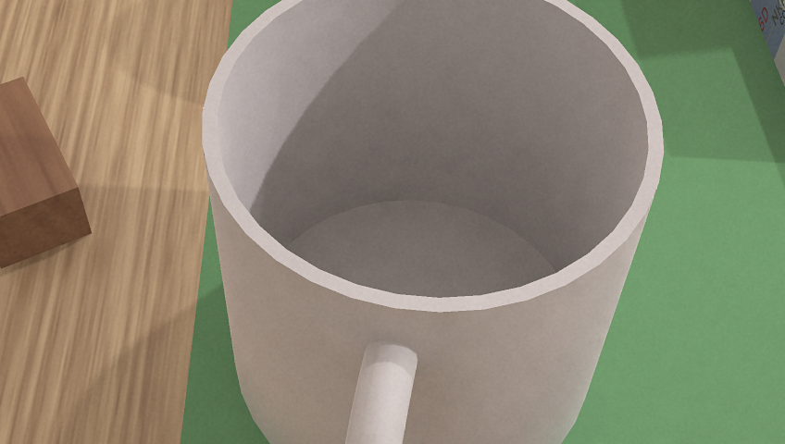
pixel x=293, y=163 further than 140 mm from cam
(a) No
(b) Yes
b
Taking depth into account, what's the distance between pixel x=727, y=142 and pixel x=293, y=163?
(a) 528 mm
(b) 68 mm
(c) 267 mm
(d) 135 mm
d
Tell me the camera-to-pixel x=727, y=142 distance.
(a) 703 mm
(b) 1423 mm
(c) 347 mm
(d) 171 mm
c
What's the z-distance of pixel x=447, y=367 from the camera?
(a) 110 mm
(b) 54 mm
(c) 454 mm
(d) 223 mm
d
